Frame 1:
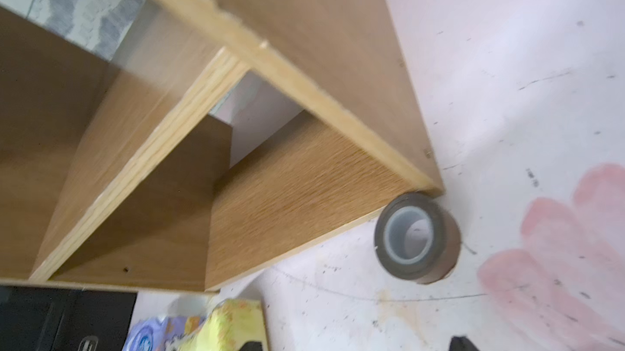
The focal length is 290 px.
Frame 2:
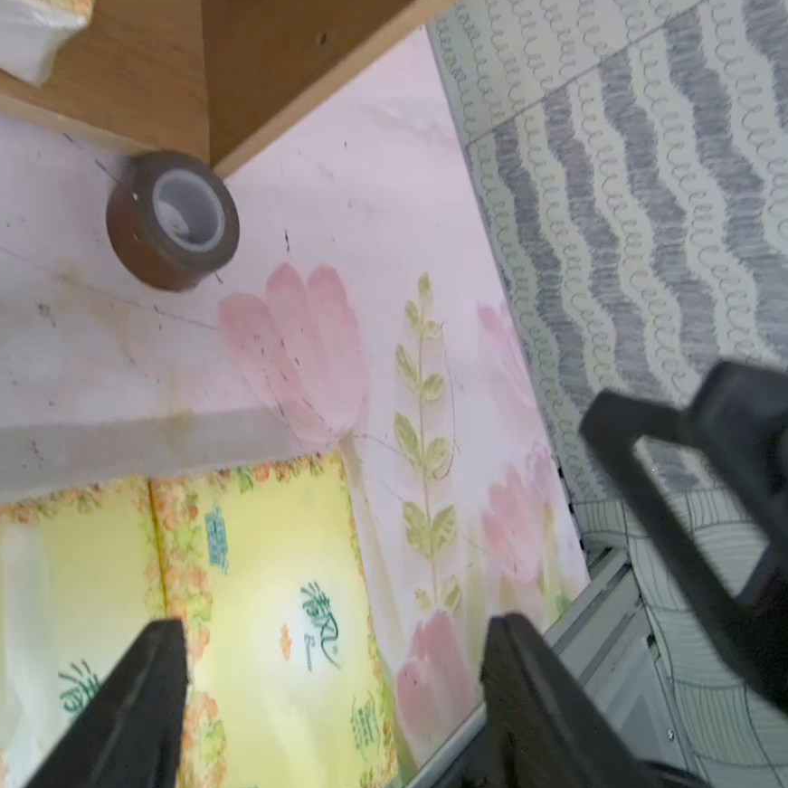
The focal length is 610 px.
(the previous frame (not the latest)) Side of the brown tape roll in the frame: right.
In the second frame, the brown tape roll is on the left.
